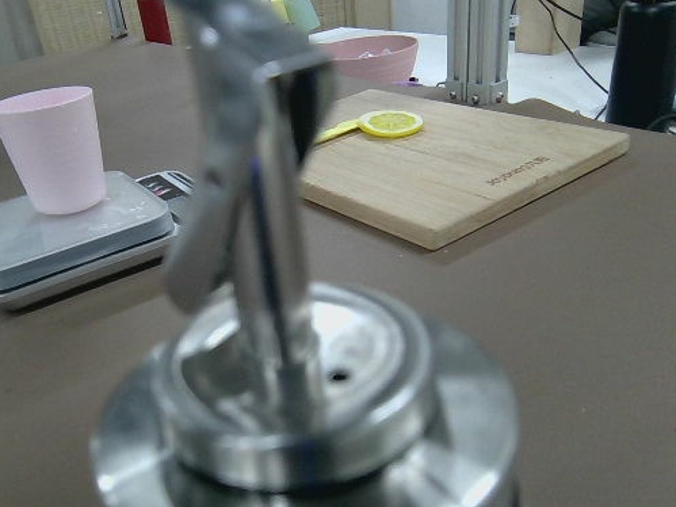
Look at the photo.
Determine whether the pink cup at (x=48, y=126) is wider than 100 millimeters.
Nope.
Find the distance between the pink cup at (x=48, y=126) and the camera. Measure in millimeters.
442 millimeters.
